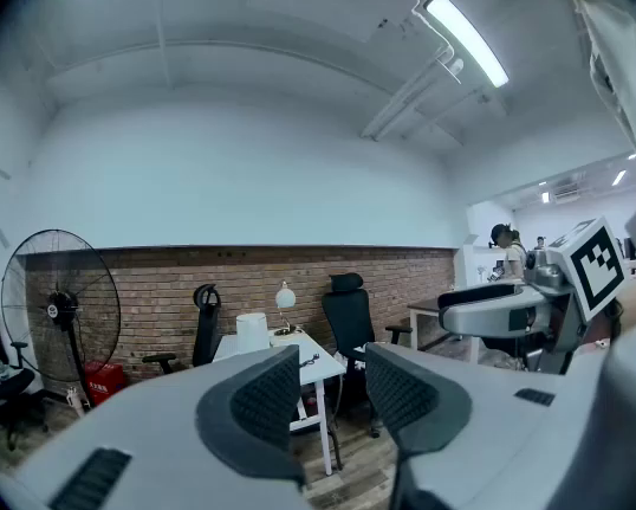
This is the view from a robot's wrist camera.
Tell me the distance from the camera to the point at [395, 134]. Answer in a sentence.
The camera sees the point at [395, 134] at a depth of 217 cm.
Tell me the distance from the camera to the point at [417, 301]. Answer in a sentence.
The camera sees the point at [417, 301] at a depth of 205 cm.
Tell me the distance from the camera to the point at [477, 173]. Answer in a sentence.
The camera sees the point at [477, 173] at a depth of 208 cm.
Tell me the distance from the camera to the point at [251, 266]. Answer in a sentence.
The camera sees the point at [251, 266] at a depth of 140 cm.
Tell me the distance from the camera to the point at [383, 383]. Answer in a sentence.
The camera sees the point at [383, 383] at a depth of 7 cm.
